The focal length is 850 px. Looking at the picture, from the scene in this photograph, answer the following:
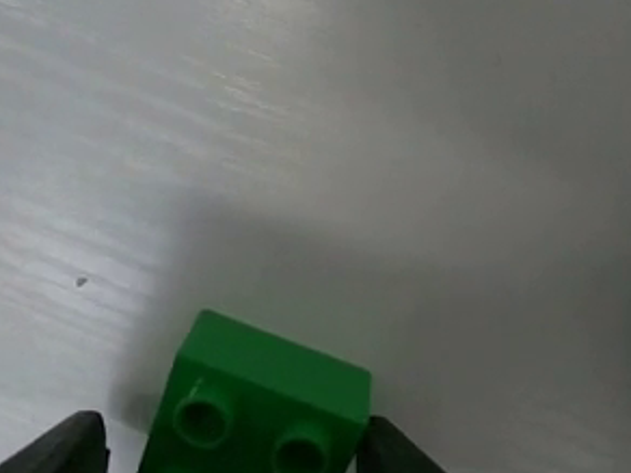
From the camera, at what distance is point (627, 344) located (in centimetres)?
13.9

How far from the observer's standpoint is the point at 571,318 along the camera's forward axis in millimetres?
139

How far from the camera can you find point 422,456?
0.12 metres

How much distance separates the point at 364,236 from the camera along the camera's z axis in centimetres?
13.8

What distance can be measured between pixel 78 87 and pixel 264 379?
0.181 ft

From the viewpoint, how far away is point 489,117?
13.2 cm

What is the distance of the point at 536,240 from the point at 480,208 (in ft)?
0.03

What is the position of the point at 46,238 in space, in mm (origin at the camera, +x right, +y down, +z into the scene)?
(-46, 0, 144)

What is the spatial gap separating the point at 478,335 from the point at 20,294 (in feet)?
0.26

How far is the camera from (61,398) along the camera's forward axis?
0.15 meters

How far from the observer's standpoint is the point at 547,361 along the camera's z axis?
0.464 feet

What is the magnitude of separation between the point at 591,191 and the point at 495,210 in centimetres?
1.4

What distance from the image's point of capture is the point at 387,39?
13.0 centimetres

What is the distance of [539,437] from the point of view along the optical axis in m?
0.14

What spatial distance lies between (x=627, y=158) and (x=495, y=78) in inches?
0.91

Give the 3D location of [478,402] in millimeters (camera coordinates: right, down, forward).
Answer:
(28, 29, 145)

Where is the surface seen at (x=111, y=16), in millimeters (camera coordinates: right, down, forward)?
(-32, -34, 133)

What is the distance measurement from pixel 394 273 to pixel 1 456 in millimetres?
84
